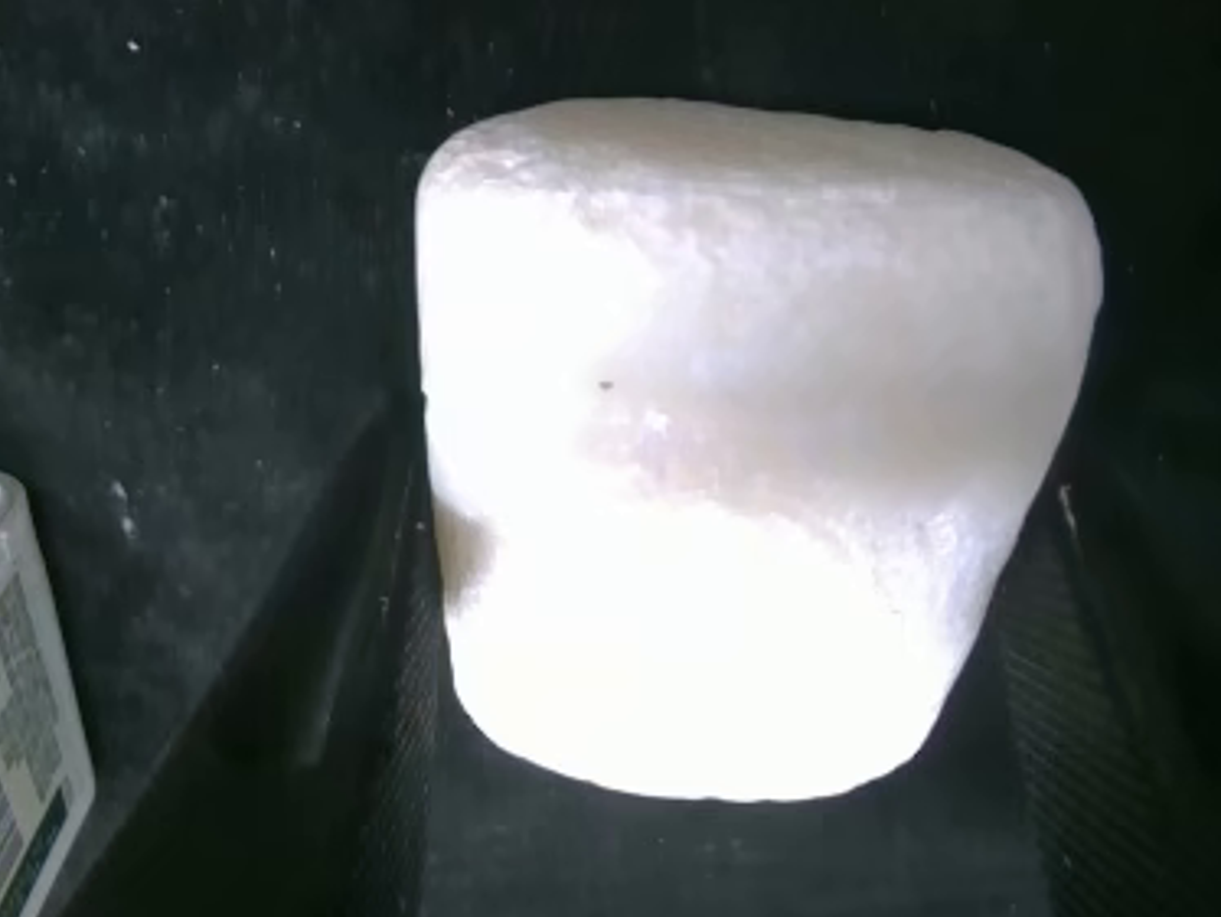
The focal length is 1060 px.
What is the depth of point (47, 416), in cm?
12.6
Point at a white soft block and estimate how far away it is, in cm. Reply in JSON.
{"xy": [759, 305], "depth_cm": 9.6}
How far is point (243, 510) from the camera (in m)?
0.135
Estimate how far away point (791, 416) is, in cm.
10.1
